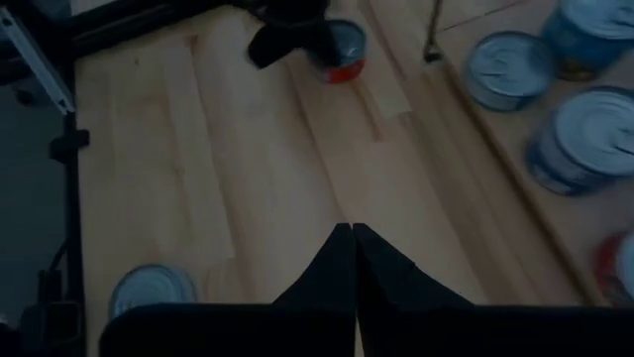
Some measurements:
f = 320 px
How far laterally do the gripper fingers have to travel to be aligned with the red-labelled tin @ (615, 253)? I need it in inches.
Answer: right: 9.8 inches
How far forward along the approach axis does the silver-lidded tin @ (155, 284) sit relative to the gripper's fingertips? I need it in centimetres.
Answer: 19.9 centimetres
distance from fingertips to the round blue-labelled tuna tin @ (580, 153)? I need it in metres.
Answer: 0.275 metres
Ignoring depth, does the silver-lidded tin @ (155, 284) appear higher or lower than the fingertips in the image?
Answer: lower
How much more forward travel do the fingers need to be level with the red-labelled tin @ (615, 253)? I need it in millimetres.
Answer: 142 millimetres
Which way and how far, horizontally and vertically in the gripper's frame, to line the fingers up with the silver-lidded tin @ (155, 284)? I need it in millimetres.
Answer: left: 194 millimetres, down: 179 millimetres
